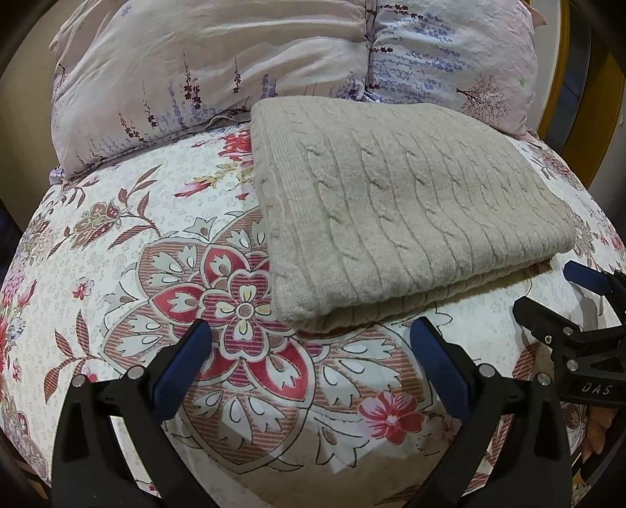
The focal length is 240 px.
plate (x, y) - Can't see any plate.
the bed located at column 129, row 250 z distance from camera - 15.3 cm.
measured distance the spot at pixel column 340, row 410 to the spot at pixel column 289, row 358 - 3.5 cm.
